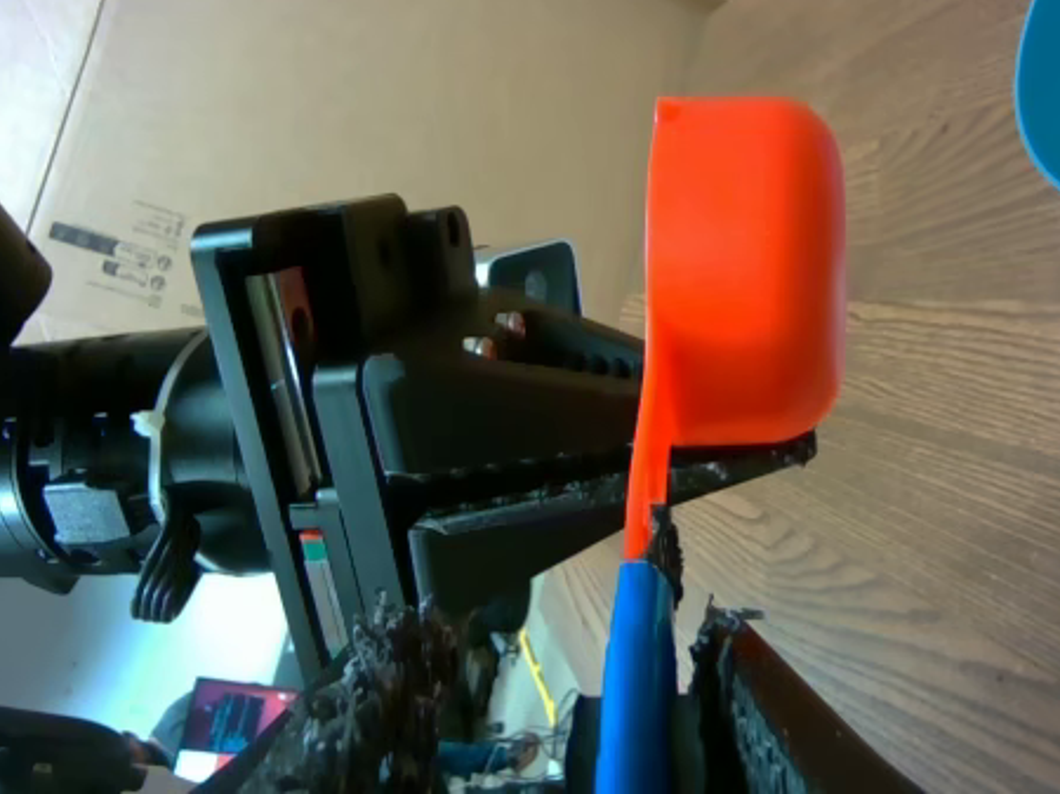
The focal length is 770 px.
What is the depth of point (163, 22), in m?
0.851
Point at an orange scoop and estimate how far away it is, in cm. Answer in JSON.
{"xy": [747, 170], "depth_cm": 11.1}
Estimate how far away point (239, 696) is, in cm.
244.4
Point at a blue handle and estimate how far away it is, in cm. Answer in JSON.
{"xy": [641, 644], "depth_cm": 7.5}
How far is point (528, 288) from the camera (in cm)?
22.3
